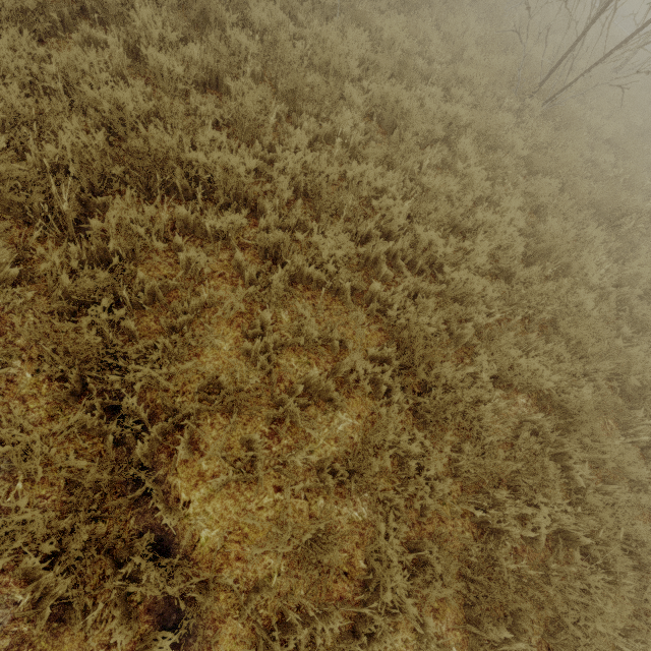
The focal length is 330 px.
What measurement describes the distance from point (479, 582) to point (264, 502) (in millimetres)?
1962

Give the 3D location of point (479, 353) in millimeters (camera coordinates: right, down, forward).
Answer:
(1808, 328, 3818)

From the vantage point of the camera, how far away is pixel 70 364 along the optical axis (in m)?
2.48

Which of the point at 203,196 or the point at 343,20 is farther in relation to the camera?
the point at 343,20

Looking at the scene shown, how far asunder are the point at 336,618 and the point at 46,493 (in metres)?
2.21

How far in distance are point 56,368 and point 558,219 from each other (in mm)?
7298

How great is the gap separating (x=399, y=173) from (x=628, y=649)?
5601mm

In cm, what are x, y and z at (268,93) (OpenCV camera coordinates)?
(-81, -328, 460)

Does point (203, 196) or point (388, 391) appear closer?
point (388, 391)

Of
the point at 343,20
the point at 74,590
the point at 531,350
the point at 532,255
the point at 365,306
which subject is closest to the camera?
the point at 74,590

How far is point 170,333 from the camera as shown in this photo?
302 centimetres

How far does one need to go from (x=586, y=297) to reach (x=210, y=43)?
22.1 feet

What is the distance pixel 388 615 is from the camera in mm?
2330

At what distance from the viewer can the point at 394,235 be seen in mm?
4434

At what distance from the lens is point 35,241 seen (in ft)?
9.46

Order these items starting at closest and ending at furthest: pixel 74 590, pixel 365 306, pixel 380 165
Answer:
pixel 74 590 < pixel 365 306 < pixel 380 165

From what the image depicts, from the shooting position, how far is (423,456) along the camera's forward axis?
3.33 meters

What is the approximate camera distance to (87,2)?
4430 millimetres

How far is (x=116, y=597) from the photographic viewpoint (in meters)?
2.02

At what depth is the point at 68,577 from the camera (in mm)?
1968

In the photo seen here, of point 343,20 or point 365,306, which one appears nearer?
point 365,306

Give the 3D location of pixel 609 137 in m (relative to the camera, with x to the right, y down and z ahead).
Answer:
(7.58, -5.00, 8.68)

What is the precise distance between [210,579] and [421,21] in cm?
1076
